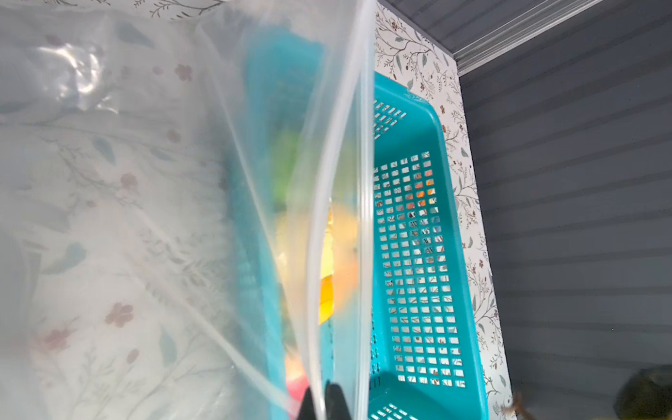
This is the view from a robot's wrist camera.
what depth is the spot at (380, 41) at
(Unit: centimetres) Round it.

54 centimetres

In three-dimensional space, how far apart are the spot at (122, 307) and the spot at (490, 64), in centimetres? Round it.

83 centimetres

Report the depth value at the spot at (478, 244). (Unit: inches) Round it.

26 inches

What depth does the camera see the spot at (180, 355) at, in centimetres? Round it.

25 centimetres

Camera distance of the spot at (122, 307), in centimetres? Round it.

23 centimetres

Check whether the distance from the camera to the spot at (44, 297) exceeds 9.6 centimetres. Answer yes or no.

Yes

